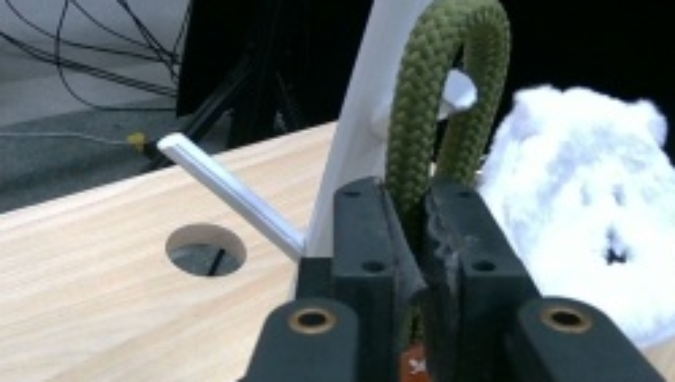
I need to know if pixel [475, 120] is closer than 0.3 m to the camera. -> yes
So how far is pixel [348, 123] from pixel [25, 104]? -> 1.641 m
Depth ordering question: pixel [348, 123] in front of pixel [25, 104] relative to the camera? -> yes
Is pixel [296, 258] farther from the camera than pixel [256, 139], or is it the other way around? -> pixel [256, 139]
